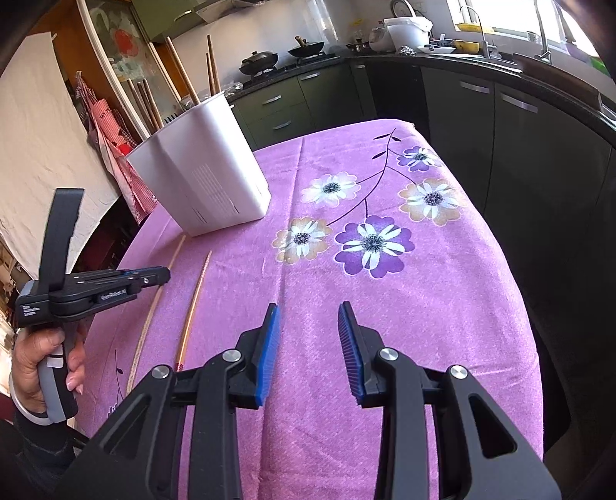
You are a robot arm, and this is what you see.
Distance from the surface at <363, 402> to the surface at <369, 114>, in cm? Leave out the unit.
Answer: 181.7
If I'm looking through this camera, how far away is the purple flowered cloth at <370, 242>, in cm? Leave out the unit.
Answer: 21.0
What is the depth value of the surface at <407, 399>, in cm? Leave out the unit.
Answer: 5.8
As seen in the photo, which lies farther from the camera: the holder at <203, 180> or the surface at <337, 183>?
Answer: surface at <337, 183>
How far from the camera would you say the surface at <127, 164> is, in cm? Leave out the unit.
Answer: 93.5
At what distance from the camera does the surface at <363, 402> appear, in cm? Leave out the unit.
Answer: 6.7
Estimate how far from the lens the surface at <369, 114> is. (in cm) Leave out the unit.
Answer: 146.8
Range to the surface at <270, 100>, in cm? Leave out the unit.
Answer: 142.7
